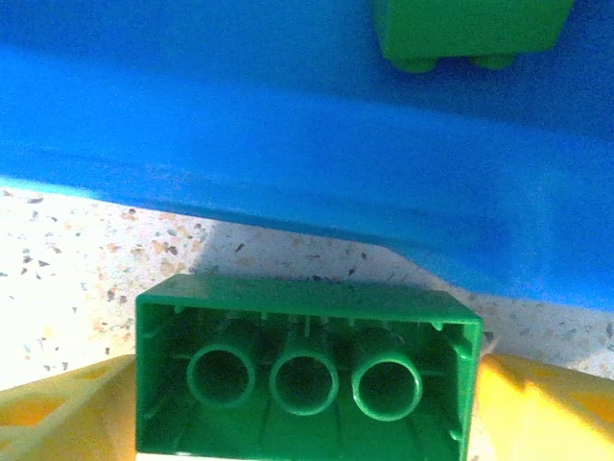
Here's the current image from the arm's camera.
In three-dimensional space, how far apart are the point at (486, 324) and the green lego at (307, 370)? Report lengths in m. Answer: About 0.046 meters, straight-line.
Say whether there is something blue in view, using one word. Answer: Yes
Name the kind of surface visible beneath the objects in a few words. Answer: A pale, speckled stone-like surface
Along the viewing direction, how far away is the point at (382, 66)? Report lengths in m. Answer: 0.081 meters, roughly.
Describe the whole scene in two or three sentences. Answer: A green toy brick is held between two yellow gripper fingers, with its hollow underside and three round tubes facing the camera. Behind it is a large blue object, perhaps a bin or tray, with another green brick partly visible at the top. The surface below is pale and speckled.
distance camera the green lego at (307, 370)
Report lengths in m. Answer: Its depth is about 0.081 meters.
